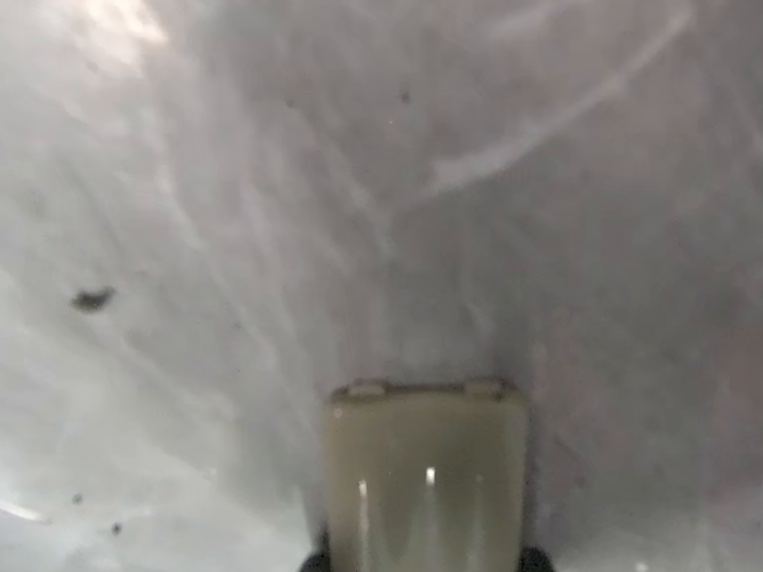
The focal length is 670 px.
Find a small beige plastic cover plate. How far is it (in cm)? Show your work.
Position in the image: (420, 449)
Edges: (334, 567), (515, 567)
Size in the image = 515 - 334 = 181 px
Physical size ~ 2.3 cm
Depth = focal length * physical size / size in the image = 670 * 2.3 / 181 = 8.5 cm
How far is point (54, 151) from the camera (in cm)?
6.1
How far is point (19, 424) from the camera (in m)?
0.080
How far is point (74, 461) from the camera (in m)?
0.083
